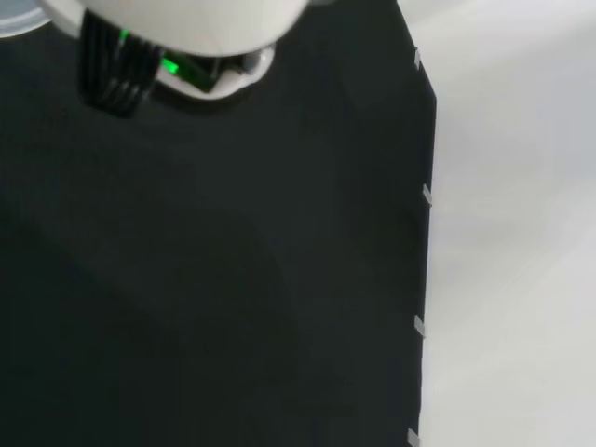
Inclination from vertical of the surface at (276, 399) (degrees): 90
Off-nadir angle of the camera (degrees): 61
